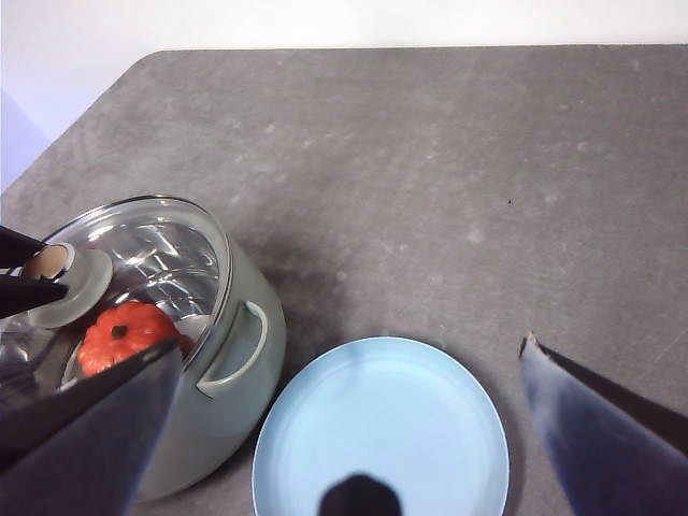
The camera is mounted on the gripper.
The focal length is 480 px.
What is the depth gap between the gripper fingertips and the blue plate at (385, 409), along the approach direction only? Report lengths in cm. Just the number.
22.3

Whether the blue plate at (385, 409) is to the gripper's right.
Yes

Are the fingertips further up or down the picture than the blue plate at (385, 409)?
Up

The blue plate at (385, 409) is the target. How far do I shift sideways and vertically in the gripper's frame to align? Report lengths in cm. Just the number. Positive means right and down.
(2.8, 19.8)

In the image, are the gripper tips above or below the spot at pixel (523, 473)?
Above

